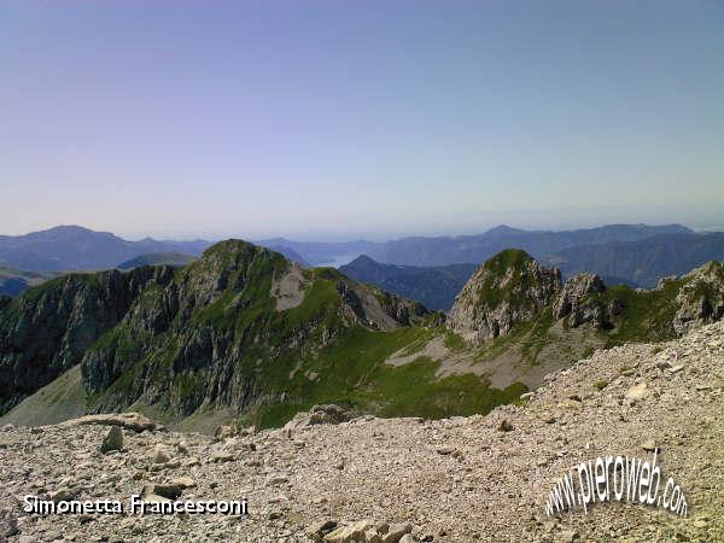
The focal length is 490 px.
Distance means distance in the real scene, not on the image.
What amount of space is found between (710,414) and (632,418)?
248cm

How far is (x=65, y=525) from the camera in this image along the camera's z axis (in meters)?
16.4

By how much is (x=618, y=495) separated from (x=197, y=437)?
76.1ft

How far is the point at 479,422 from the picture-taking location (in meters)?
23.9

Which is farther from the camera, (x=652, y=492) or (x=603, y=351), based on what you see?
(x=603, y=351)

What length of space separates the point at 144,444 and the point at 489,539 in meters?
19.5

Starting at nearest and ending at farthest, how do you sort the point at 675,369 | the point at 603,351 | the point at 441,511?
the point at 441,511
the point at 675,369
the point at 603,351

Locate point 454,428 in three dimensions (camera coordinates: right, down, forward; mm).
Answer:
(4538, 7741, 23859)

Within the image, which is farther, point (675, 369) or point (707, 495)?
point (675, 369)

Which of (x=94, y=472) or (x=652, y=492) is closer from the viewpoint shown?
(x=652, y=492)

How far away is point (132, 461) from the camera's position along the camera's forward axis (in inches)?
864

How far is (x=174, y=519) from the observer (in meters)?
16.4

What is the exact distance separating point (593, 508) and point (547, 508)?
3.97ft

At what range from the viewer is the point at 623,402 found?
64.2 ft

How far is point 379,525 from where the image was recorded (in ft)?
45.9

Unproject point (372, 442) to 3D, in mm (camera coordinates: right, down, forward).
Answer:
(507, 8438, 23984)

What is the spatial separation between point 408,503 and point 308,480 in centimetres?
502

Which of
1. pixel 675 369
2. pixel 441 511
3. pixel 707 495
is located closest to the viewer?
pixel 707 495

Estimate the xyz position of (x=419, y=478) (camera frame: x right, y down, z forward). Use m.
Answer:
(2.09, 7.55, 17.70)

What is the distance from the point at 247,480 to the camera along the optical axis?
1969cm

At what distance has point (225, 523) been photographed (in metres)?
15.9

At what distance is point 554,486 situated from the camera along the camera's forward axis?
14.8 metres

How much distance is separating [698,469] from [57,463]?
25.5 metres
